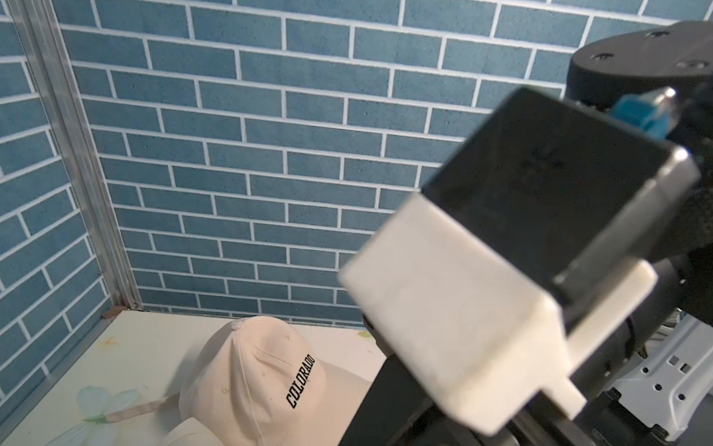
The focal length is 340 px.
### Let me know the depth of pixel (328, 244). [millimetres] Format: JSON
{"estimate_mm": 635}

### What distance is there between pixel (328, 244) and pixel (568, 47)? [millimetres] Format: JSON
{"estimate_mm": 463}

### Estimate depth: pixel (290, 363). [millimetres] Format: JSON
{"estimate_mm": 461}

